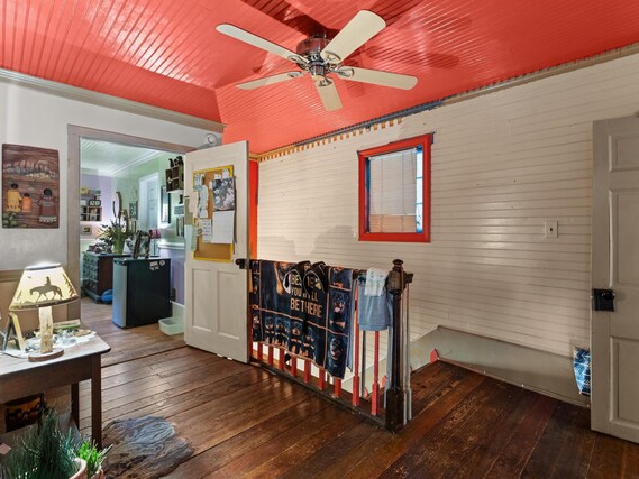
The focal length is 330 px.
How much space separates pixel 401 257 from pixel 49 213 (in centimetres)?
343

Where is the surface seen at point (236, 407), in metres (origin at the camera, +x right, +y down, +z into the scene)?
(-0.61, 1.24, 2.49)

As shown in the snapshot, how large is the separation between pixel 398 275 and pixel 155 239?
196 inches

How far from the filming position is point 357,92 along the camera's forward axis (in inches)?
129

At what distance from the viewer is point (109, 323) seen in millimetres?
5026

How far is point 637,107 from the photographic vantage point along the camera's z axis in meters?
2.28

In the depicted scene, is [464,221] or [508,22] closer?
[508,22]

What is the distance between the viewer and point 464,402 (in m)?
2.52

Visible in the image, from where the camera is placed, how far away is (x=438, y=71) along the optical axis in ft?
9.18

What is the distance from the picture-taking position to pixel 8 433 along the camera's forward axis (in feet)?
6.59

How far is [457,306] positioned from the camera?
10.3 ft

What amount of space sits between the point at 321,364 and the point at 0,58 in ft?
11.5

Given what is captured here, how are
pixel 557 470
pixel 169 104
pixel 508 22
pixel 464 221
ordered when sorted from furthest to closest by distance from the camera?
1. pixel 169 104
2. pixel 464 221
3. pixel 508 22
4. pixel 557 470

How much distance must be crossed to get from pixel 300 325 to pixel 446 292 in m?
1.49

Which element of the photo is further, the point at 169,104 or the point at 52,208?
the point at 169,104

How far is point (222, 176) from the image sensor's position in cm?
349

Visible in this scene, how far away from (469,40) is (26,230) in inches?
156

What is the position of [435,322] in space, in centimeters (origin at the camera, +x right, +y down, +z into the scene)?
(118, 84, 332)

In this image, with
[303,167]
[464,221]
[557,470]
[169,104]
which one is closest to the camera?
[557,470]

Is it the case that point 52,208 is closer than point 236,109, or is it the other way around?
point 52,208

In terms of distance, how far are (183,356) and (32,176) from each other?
215cm

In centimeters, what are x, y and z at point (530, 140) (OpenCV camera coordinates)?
(178, -83, 273)

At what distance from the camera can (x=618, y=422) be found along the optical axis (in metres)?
2.08
